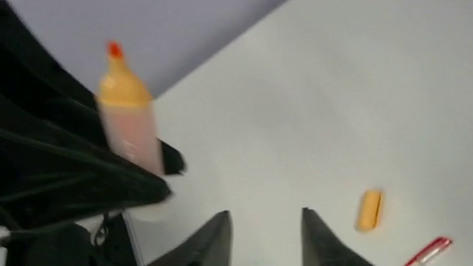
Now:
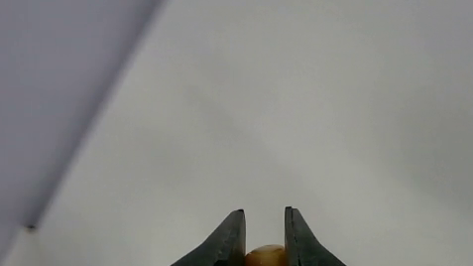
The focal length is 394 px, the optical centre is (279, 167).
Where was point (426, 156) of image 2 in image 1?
[469, 165]
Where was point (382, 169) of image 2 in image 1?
[434, 165]
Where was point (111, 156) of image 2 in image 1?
[208, 97]
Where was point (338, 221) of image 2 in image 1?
[391, 191]
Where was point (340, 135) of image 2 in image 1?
[409, 135]
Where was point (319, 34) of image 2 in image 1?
[414, 64]
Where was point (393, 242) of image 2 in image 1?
[428, 214]
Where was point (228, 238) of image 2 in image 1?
on the gripper
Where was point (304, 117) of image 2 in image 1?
[385, 116]
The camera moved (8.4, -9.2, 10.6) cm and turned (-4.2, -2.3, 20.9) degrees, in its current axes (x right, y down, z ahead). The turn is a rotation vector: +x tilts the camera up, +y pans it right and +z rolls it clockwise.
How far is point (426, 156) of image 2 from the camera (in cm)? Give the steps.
Same point in image 1: (469, 165)
Lens distortion: small
With the camera's turn undone = (469, 165) rotated by (4.2, 2.3, -20.9) degrees = (471, 64)
Parallax in y = 64 - 156 = -92 px
Pixels from centre = 64 - 167 = -103 px
Depth = (focal length * move down - pixels from centre * move ahead) / parallax = (394 * (-9.2) - (-103) * 10.6) / (-92) = (-3624.8 - (-1091.8)) / (-92) = -2533 / (-92) = 27.5 cm
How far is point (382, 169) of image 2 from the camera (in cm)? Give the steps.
Same point in image 1: (434, 165)
Lens distortion: small
With the camera's turn undone = (434, 165) rotated by (4.2, 2.3, -20.9) degrees = (437, 77)
Parallax in y = 77 - 169 = -92 px
Pixels from centre = 77 - 167 = -90 px
Depth = (focal length * move down - pixels from centre * move ahead) / parallax = (394 * (-9.2) - (-90) * 10.6) / (-92) = (-3624.8 - (-954)) / (-92) = -2670.8 / (-92) = 29.0 cm
